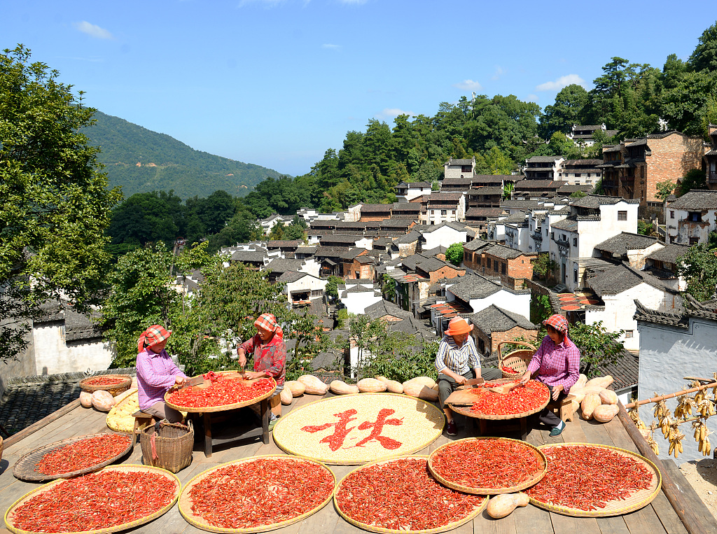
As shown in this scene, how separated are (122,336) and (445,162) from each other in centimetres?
5299

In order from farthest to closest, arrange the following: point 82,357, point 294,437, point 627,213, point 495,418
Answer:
point 627,213
point 82,357
point 294,437
point 495,418

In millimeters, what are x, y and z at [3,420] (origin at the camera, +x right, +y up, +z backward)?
(-6231, -2694, -9148)

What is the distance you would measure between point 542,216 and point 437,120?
44515 millimetres

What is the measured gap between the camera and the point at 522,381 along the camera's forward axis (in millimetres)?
4875

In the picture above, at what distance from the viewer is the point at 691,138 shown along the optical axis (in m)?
29.4

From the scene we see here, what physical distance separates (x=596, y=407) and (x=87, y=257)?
27.6 ft

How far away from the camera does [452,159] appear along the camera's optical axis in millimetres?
58781

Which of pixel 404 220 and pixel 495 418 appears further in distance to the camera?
pixel 404 220

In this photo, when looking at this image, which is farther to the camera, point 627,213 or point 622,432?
point 627,213

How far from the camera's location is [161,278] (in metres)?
12.0

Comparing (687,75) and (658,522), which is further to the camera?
(687,75)

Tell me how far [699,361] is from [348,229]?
42.3 meters

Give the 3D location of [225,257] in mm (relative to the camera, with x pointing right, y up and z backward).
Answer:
(-3266, 223, -12750)

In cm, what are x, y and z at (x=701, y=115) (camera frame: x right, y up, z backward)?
(1911, 845, -2897)

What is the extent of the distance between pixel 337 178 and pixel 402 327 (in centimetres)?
4739

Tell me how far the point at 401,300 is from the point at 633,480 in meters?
30.7

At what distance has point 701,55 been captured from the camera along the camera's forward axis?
3744cm

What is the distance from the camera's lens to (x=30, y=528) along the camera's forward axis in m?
3.63

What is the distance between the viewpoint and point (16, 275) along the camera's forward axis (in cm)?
919

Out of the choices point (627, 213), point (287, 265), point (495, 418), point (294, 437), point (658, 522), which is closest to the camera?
point (658, 522)

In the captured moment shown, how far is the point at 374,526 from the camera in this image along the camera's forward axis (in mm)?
3551

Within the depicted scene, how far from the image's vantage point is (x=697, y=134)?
29375 millimetres
